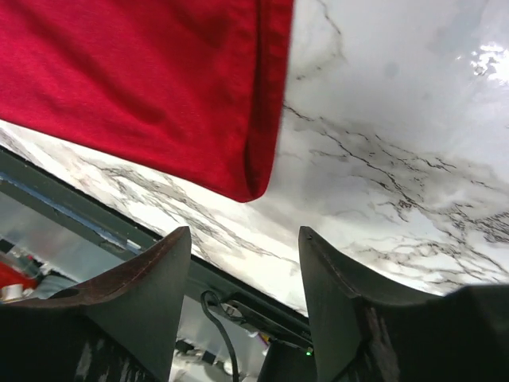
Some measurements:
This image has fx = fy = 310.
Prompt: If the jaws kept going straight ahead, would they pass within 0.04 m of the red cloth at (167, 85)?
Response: no

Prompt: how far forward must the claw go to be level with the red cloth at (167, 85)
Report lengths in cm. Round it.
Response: 4 cm

